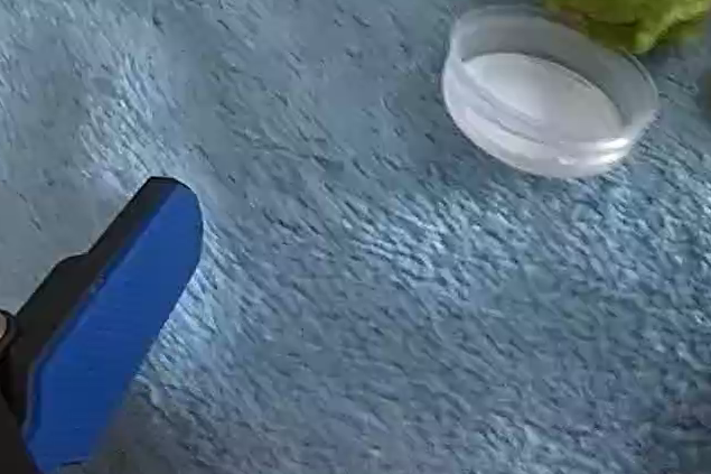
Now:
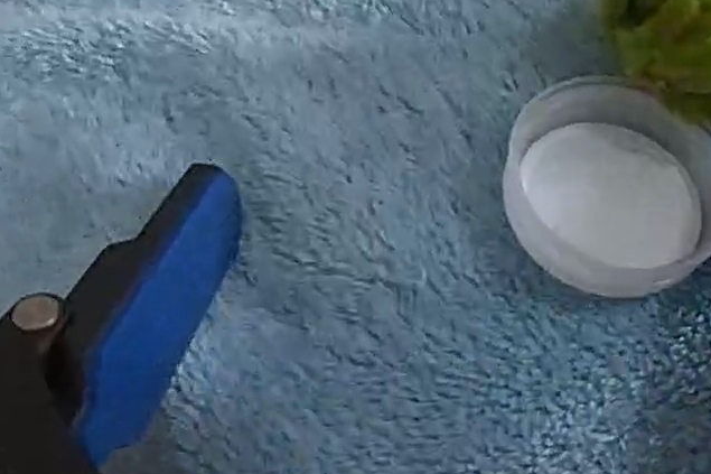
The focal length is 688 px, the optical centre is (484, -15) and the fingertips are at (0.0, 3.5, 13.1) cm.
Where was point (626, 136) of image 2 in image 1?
[548, 59]
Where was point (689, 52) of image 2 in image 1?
out of view
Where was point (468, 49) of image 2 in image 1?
out of view
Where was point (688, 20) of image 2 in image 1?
out of view
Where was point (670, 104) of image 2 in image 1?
[591, 36]
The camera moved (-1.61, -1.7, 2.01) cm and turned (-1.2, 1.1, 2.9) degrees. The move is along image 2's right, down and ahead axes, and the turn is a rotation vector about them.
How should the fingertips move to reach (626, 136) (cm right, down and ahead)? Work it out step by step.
Match in image 1: (548, 59)
Lens distortion: small
With the camera's turn undone = (548, 59) rotated by (1.2, -1.1, -2.9) degrees = (538, 41)
Parallax in y = 41 - 136 = -95 px
Pixels from centre = 41 - (-15) = 56 px
Depth = (focal length * move down - pixels from centre * move ahead) / parallax = (688 * (-1.7) - 56 * 2.01) / (-95) = (-1169.6 - 112.56) / (-95) = -1282.16 / (-95) = 13.5 cm
Right of the camera ≈ 2.9 cm
Down from the camera ≈ 3.1 cm
Offset = (right, down, depth) - fingertips = (2.9, 3.1, 13.5) - (0.0, 3.5, 13.1) = (2.9, -0.4, 0.4) cm
Would closing now pinch that exact spot? maybe
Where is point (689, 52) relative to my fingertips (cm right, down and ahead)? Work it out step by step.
Match in image 1: out of view, so can't triangulate
Depth ≈ 11.5 cm
Right of the camera = (x - centre x) * depth / focal length = (689 - 484) * 11.5 / 688 = 3.4 cm
Down from the camera = (y - centre y) * depth / focal length = (52 - (-15)) * 11.5 / 688 = 1.1 cm
Offset = (right, down, depth) - fingertips = (3.4, 1.1, 11.5) - (0.0, 3.5, 13.1) = (3.4, -2.4, -1.6) cm
Would closing now pinch that exact spot? no
